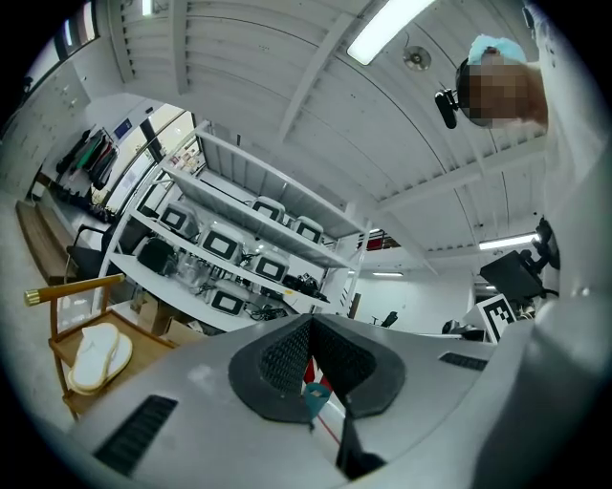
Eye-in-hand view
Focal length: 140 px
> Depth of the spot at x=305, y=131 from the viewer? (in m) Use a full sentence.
The depth of the spot at x=305, y=131 is 1.68 meters.
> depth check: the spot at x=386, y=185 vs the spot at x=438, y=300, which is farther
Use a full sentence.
Comparing the spot at x=438, y=300 and the spot at x=386, y=185, the more distant object is the spot at x=438, y=300.
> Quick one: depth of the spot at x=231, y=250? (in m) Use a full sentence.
From where the picture was taken, the spot at x=231, y=250 is about 1.01 meters away.
